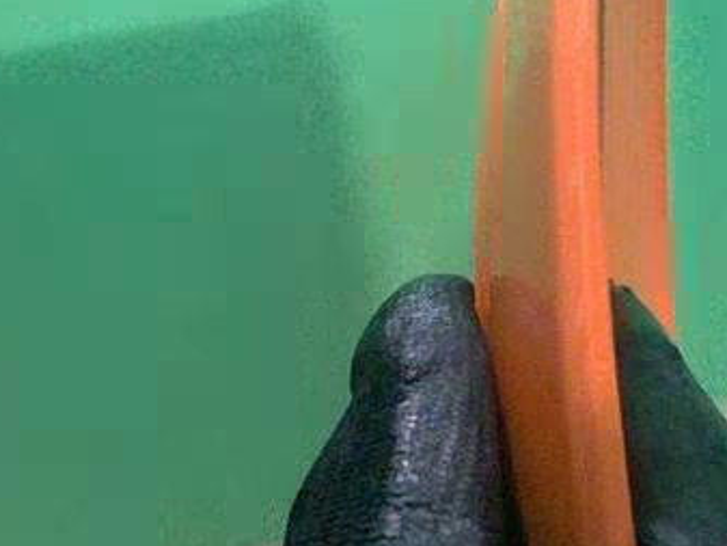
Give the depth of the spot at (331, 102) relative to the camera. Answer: I'd estimate 11.6 in.
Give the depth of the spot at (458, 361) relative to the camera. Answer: I'd estimate 2.8 in.
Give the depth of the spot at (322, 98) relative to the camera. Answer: I'd estimate 11.5 in.
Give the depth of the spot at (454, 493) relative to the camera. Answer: I'd estimate 2.4 in.
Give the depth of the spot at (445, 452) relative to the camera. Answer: I'd estimate 2.5 in.
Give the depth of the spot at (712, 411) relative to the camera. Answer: I'd estimate 2.5 in.
